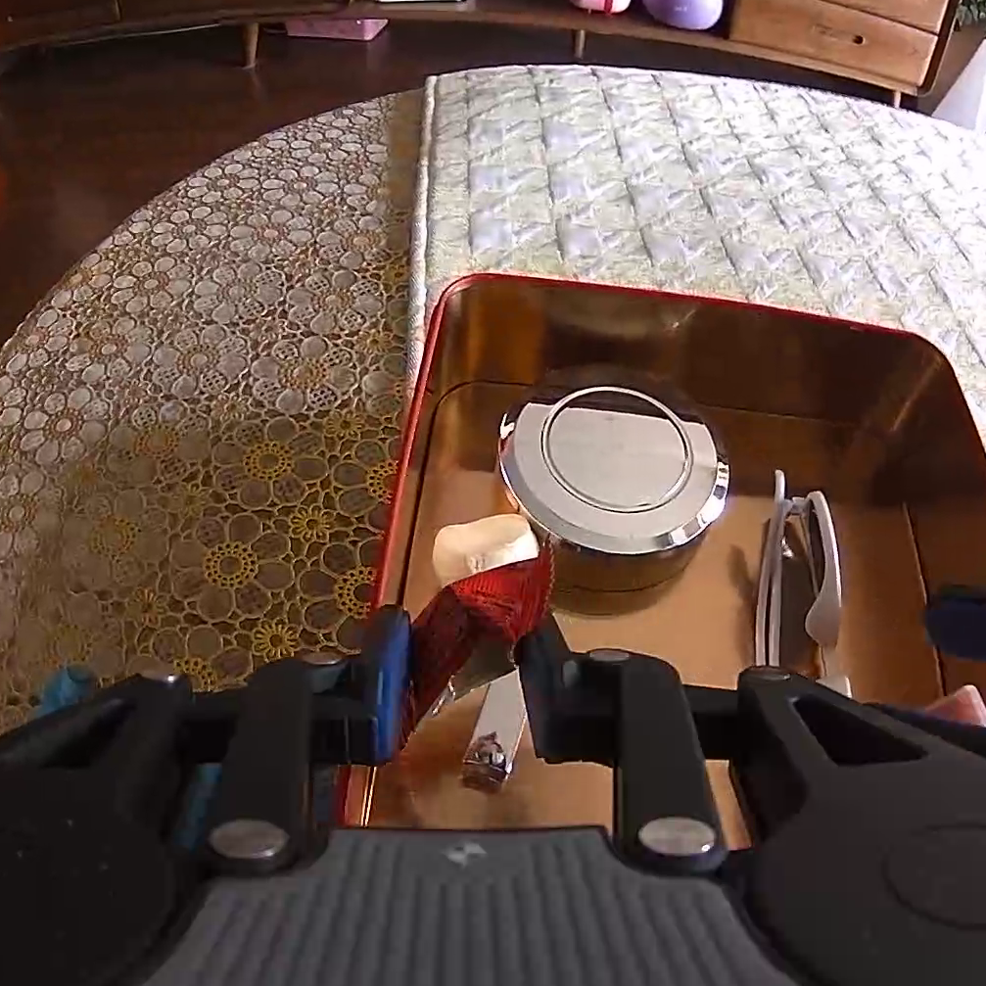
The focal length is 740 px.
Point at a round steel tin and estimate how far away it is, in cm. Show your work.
Location: (614, 472)
Opposite edges: (504, 486), (727, 486)
Size in the image = 727 - 504 = 223 px
Actual size ~ 7.1 cm
Depth = focal length * actual size / size in the image = 740 * 7.1 / 223 = 23.6 cm
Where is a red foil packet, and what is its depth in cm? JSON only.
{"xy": [482, 619], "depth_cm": 14.4}
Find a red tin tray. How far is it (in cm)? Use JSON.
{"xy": [952, 384], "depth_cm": 21.2}
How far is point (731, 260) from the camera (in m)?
0.34
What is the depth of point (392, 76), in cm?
150.5
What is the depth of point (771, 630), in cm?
21.1
